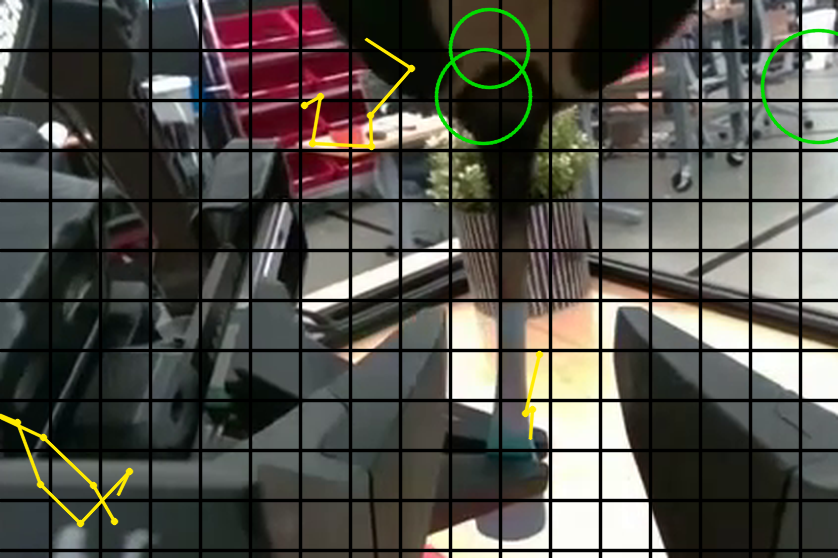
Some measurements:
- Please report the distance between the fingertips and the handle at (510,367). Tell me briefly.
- The Euclidean distance from the gripper fingertips to the handle at (510,367) is 3.9 cm.
